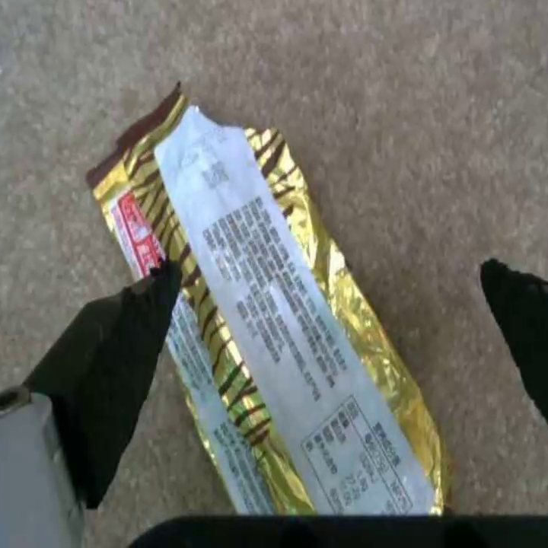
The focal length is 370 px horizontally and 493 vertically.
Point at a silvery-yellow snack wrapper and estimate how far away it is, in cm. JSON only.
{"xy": [313, 421], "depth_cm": 12.3}
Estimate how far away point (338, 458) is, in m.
0.121
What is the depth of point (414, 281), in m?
0.157
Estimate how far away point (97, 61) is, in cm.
16.2
